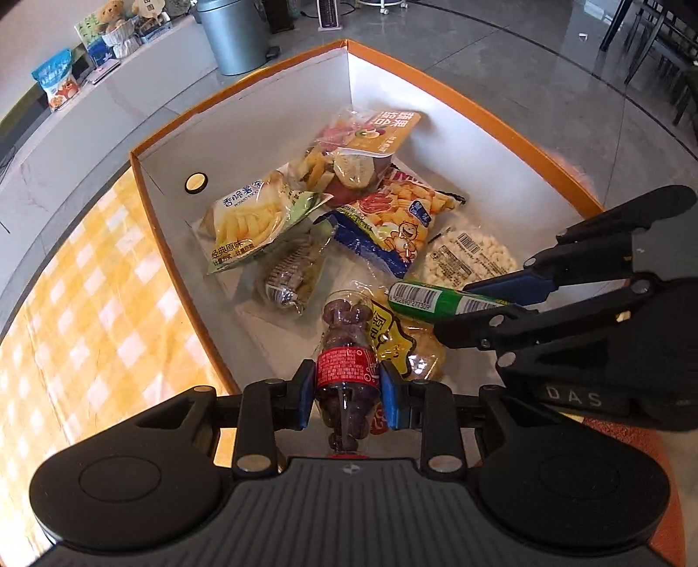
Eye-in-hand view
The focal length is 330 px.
Q: What's the z-distance of the small cola-shaped candy bottle located at (347, 353) from the camera?
Options: 0.017 meters | 0.135 meters | 0.068 meters | 0.034 meters
A: 0.135 meters
Q: What's the depth to the yellow checked tablecloth located at (87, 314)?
Options: 0.774 meters | 0.253 meters | 0.442 meters
A: 0.253 meters
Q: What's the range from the camera to the blue puff-snack bag located at (392, 222)?
Options: 0.046 meters | 0.100 meters | 0.220 meters | 0.021 meters
A: 0.220 meters
Q: If you measured straight from the dried-fruit bag located at (353, 148) to the orange-rimmed white box located at (270, 131) with a ruler, what would you get?
Options: 0.056 meters | 0.099 meters
A: 0.099 meters
Q: The white-pellet bag located at (467, 257) — depth?
Options: 0.134 meters | 0.049 meters | 0.221 meters | 0.081 meters
A: 0.221 meters
